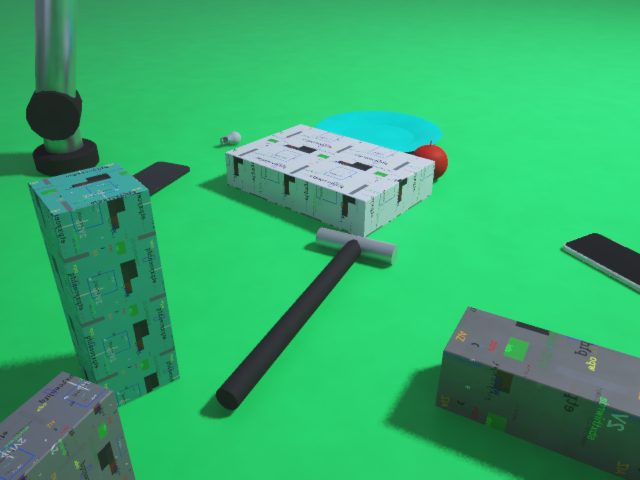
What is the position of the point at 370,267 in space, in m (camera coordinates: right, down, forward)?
(0.066, 0.036, 0.739)

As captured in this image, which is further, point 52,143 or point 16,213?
point 52,143

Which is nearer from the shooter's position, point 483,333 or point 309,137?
point 483,333

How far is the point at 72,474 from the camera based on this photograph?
1.013 feet

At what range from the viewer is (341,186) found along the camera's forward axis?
0.815m

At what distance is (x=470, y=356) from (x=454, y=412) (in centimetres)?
6.8

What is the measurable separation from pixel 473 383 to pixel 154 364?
0.295 m

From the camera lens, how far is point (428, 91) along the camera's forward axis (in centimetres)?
146.9

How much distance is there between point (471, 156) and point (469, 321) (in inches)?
24.12

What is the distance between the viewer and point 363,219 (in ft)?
2.587

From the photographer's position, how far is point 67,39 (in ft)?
3.005

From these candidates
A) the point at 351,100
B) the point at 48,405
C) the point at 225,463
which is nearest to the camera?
the point at 48,405

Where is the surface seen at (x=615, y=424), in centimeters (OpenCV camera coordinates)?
(23.3, 14.5, 44.3)

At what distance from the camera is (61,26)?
2.955ft

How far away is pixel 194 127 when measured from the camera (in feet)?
4.005

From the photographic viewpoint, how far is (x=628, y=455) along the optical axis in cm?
45.0

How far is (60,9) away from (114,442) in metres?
0.788
